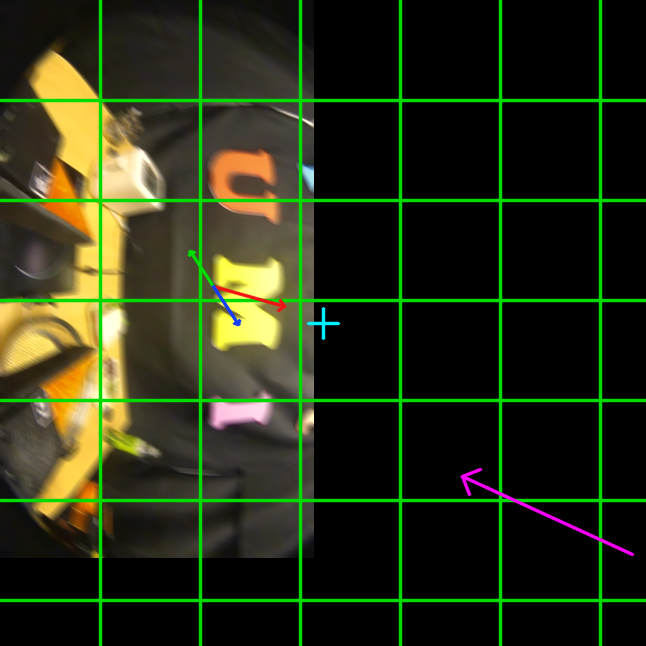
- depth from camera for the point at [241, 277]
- 66 centimeters
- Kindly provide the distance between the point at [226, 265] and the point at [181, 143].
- 55 centimeters
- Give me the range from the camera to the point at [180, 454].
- 65 centimeters
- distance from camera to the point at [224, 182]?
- 66 centimeters
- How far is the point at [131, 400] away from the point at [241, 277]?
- 70 centimeters
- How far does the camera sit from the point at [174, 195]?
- 72 centimeters
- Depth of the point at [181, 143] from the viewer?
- 68 centimeters
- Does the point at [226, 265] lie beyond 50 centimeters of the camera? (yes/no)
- yes
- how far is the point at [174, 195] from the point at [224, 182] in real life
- 22 centimeters
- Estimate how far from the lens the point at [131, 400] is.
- 71 centimeters
